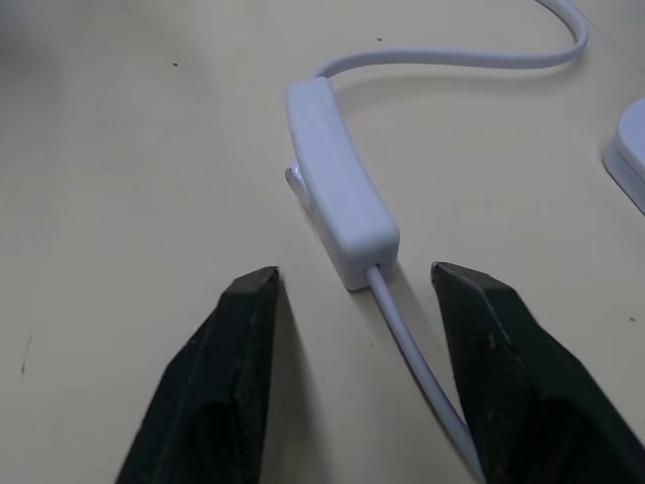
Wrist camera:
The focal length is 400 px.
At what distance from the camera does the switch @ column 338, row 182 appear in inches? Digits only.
3.9
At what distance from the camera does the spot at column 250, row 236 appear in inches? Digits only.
4.6
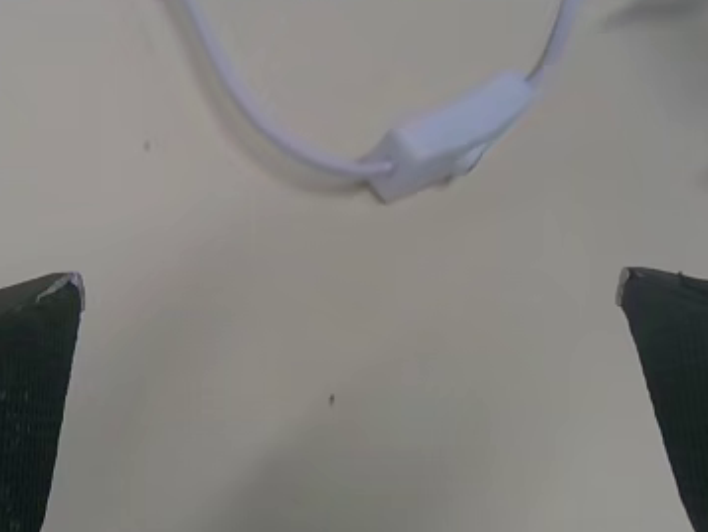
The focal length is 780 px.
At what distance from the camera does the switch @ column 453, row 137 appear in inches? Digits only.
8.8
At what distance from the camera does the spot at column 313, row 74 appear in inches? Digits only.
9.6
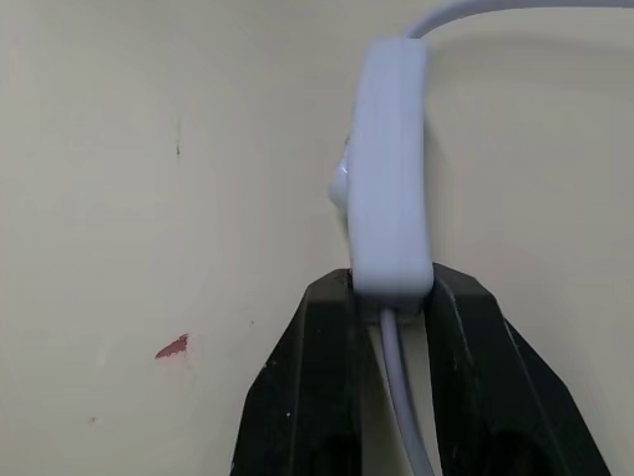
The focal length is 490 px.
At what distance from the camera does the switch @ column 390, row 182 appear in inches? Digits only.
3.5
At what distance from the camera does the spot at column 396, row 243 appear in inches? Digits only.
3.3
